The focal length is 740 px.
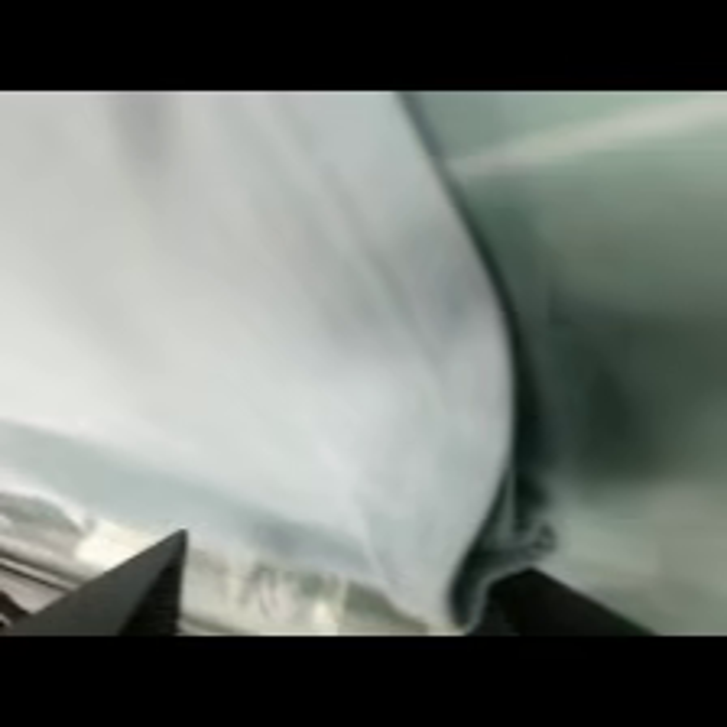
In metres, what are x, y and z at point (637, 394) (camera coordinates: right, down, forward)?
(0.058, -0.002, 0.135)

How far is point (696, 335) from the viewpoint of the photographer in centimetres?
12.0

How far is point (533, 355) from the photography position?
0.139m

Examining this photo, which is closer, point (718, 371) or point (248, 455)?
point (718, 371)

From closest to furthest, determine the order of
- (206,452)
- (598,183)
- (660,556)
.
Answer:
(598,183) → (660,556) → (206,452)

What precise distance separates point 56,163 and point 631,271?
0.388ft

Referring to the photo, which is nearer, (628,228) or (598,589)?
(628,228)

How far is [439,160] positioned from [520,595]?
0.087 m

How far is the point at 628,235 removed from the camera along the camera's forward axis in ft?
0.371

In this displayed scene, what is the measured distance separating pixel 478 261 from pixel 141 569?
9.7 cm

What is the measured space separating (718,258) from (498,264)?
33mm

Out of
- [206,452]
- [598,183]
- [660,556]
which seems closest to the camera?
[598,183]

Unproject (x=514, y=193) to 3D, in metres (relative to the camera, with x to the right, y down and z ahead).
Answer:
(0.031, -0.033, 0.116)

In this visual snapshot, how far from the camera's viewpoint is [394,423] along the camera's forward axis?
175 mm

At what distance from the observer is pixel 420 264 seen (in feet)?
0.445

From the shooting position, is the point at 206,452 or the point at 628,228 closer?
the point at 628,228

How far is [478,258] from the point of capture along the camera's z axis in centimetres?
12.8

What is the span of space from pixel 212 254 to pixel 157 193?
1.7 centimetres

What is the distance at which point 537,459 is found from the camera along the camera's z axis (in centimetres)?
16.1

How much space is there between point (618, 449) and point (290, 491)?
105 millimetres

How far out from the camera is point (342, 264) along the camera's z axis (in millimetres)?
144

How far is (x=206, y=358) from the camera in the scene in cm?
19.1

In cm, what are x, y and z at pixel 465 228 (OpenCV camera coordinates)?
(2.5, -3.0, 12.5)
